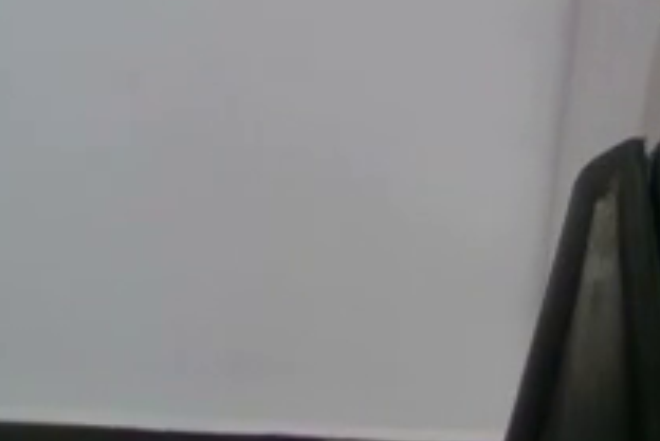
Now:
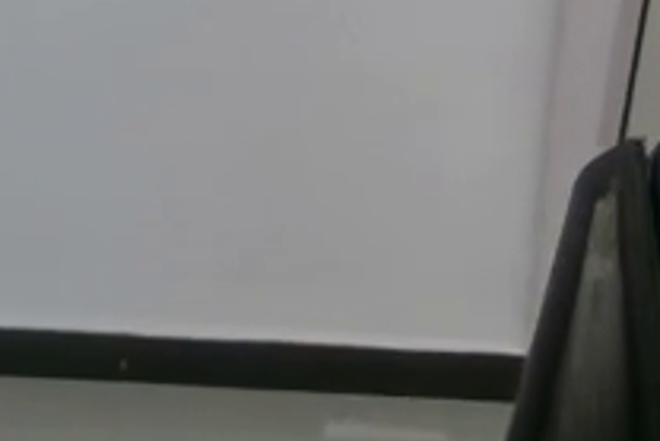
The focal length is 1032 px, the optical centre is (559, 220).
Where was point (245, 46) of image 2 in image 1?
[242, 167]
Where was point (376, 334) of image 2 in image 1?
[373, 428]
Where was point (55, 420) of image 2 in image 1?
out of view
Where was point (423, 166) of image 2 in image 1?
[421, 277]
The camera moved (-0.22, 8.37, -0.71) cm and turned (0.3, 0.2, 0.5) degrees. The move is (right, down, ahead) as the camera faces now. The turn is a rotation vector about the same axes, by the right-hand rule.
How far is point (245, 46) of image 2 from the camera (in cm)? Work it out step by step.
Same point in image 1: (242, 167)
Lens distortion: small
Corrected for the turn = (242, 167) rotated by (-0.3, -0.2, -0.5) degrees = (238, 175)
Shift in y = 175 - 46 = 129 px
Pixels from centre = 175 - 220 = -45 px
Depth = (focal length · move down - pixels from centre · move ahead) / shift = (1032 · 8.37 - (-45) · (-0.71)) / 129 = (8637.84 - 31.95) / 129 = 8605.89 / 129 = 66.7 cm
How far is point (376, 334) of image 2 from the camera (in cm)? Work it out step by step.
Same point in image 1: (373, 428)
Lens distortion: small
Corrected for the turn = (373, 428) rotated by (-0.3, -0.2, -0.5) degrees = (371, 435)
Shift in y = 435 - 334 = 101 px
Pixels from centre = 435 - 220 = 215 px
Depth = (focal length · move down - pixels from centre · move ahead) / shift = (1032 · 8.37 - 215 · (-0.71)) / 101 = (8637.84 - (-152.65)) / 101 = 8790.49 / 101 = 87.0 cm
